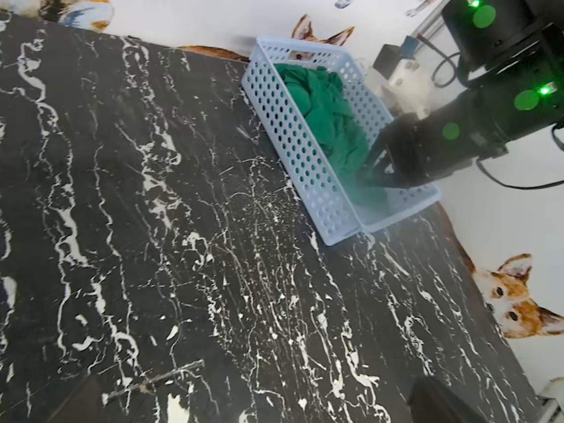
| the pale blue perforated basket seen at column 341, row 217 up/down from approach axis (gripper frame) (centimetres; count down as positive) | +13.2 |
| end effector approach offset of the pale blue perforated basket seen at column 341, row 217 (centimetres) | 34.3 |
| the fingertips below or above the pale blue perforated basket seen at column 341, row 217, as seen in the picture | below |
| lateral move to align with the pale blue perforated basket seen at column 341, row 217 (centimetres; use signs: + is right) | +11.7 |
